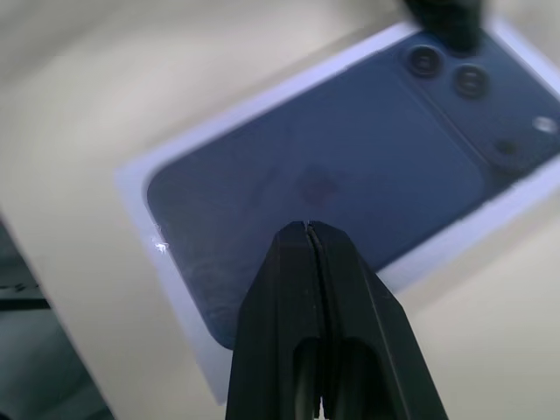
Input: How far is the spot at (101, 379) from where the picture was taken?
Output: 13.2 centimetres
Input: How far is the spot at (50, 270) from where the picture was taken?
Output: 14.9 centimetres
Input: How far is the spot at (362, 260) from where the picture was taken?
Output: 7.3 centimetres
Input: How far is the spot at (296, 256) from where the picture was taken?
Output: 7.3 centimetres
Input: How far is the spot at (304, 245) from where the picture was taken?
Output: 7.7 centimetres
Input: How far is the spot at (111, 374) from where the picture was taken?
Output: 13.1 centimetres
